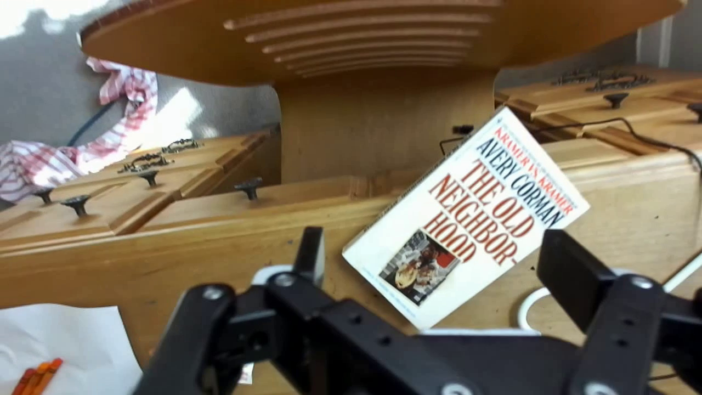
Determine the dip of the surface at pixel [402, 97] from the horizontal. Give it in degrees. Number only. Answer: 3
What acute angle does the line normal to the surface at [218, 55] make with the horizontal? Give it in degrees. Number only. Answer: 10
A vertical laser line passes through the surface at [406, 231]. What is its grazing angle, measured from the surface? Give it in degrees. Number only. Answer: 87
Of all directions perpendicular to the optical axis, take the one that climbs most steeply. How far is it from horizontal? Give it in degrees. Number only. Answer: 17
